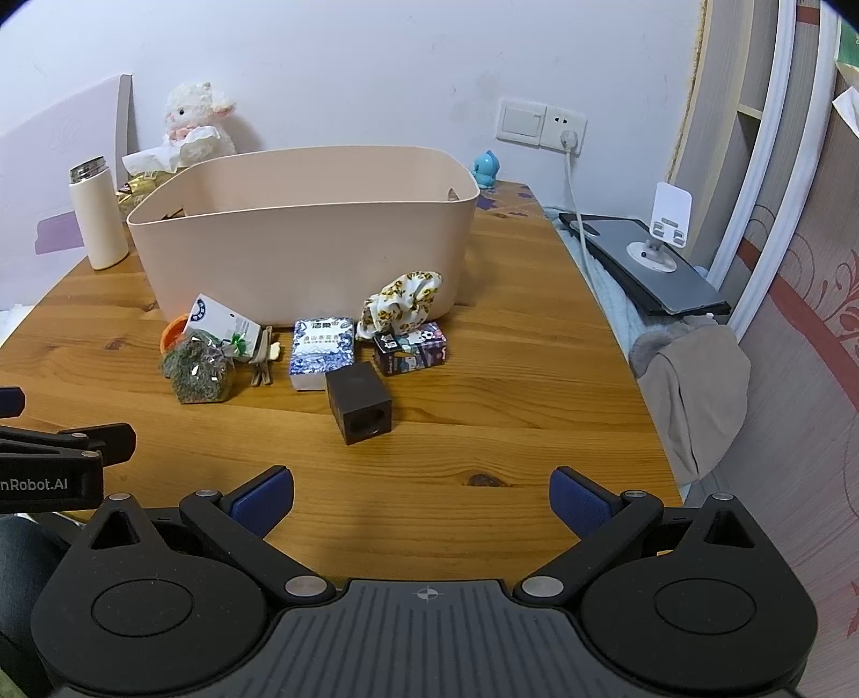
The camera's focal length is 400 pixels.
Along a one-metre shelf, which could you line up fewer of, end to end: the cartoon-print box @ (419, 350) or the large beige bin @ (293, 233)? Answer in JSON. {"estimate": "the large beige bin"}
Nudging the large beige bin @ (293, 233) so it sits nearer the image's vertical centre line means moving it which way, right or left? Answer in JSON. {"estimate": "right"}
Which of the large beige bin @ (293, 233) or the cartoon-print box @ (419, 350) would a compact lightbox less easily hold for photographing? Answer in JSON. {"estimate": "the large beige bin"}
